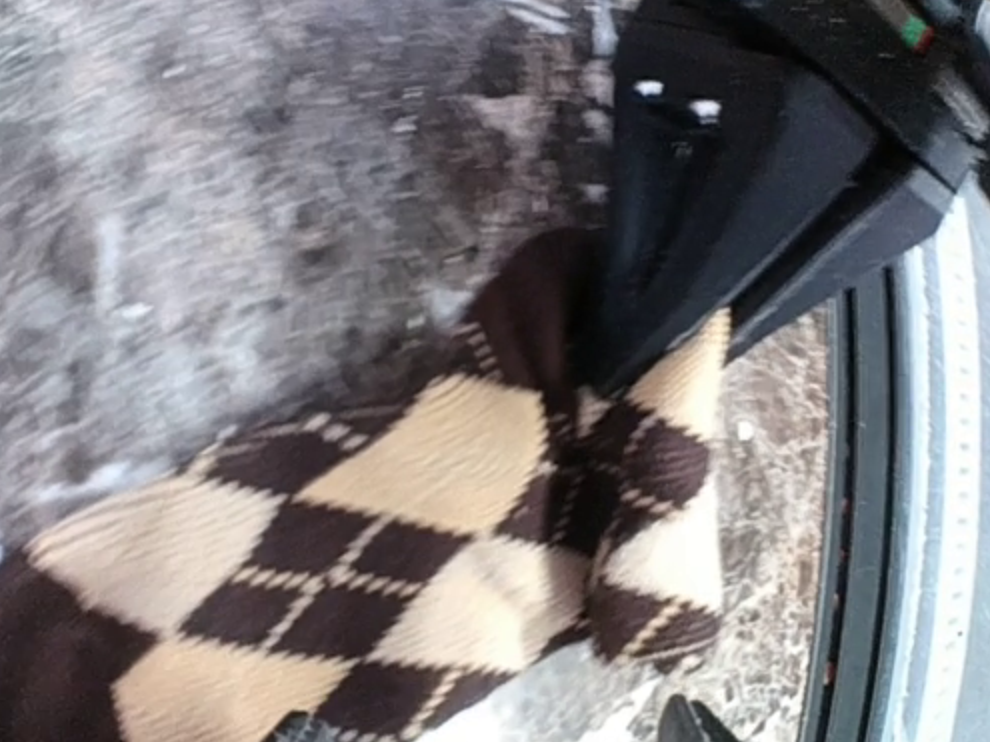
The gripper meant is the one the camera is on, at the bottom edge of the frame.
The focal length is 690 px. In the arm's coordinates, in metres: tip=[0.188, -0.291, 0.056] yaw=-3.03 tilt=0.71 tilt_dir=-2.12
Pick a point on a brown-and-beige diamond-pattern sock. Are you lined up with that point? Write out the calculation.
Brown-and-beige diamond-pattern sock: pixel (359, 569)
Where the gripper would land, going straight down: (404, 674)
Error right in the image ≈ -0.010 m
Error up in the image ≈ 0.022 m
Image right, in the arm's axes = (cos(yaw), sin(yaw)) = (cos(-3.03), sin(-3.03)) = (-0.994, -0.111)
Image up, in the arm's axes = (-sin(yaw), cos(yaw)) = (0.111, -0.994)
Move = error right × image right + error up × image up = -0.010 × (-0.994, -0.111) + 0.022 × (0.111, -0.994) = (0.012, -0.021) m
Goal = tip + move = (0.188, -0.291) + (0.012, -0.021) = (0.200, -0.312) m
Length of the move = √(0.012² + (-0.021)²) = 0.024 m
Lined up (within 0.02 m)? 0.024 ≥ 0.02, so no
